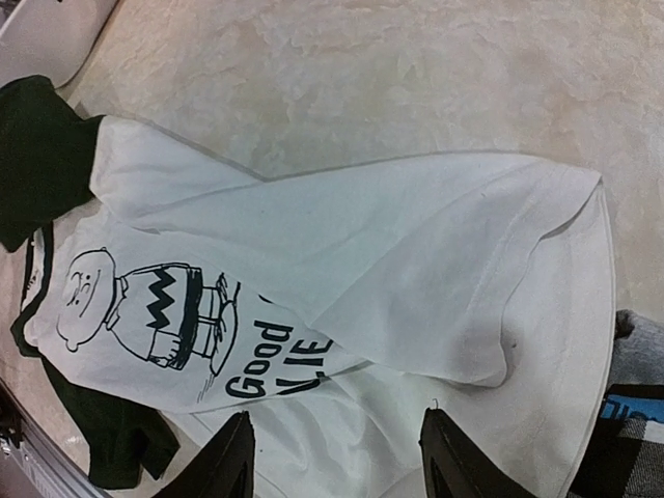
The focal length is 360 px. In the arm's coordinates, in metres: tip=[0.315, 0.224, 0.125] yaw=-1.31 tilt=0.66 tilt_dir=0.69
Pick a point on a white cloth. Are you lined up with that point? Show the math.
White cloth: pixel (460, 269)
Going straight down, the gripper lands at: (396, 363)
Offset right in the picture: about 0.039 m
Offset up in the picture: about 0.055 m
Picture right, in the arm's axes = (cos(yaw), sin(yaw)) = (cos(-1.31), sin(-1.31)) = (0.258, -0.966)
Picture up, in the arm's axes = (-sin(yaw), cos(yaw)) = (0.966, 0.258)
Move = offset right * picture right + offset up * picture up = 0.039 * (0.258, -0.966) + 0.055 * (0.966, 0.258) = (0.063, -0.023) m
Target = tip + move = (0.315, 0.224) + (0.063, -0.023) = (0.378, 0.201) m
Distance to move = sqrt(0.063^2 + (-0.023)^2) = 0.067 m
Lined up (within 0.02 m)? 0.067 >= 0.02, so no
